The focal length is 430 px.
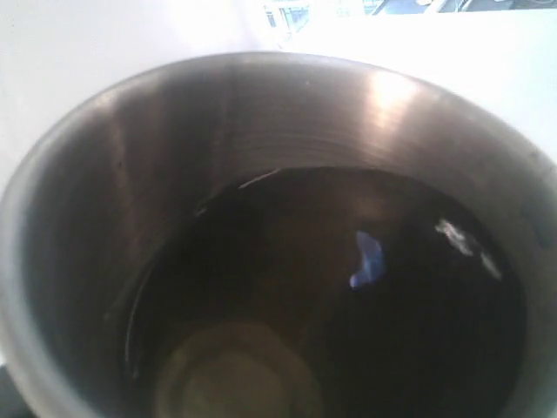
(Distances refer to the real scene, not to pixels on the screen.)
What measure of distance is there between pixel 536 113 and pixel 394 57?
23.5 centimetres

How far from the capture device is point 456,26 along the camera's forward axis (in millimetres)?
627

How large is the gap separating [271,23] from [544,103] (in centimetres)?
45.5

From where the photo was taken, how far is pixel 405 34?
665 mm

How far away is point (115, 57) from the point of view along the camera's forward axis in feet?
1.678

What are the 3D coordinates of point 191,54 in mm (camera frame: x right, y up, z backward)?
(-119, 190, -603)

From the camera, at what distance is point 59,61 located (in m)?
0.462

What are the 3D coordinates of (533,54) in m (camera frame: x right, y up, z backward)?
(0.304, 0.160, -0.512)

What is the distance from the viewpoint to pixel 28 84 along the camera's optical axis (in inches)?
17.38

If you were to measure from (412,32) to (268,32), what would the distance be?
23.5 centimetres

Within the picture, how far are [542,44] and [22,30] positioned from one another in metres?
0.580

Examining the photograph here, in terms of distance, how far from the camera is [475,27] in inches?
23.86

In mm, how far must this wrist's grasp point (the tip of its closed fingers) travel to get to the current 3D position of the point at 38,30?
448

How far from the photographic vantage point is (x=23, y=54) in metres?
0.434

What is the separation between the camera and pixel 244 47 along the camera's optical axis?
2.267 feet

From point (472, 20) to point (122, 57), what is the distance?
0.486 metres

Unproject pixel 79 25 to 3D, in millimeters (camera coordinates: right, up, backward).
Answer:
(-216, 179, -473)

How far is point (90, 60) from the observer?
0.488 meters

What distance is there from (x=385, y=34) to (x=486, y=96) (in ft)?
0.848
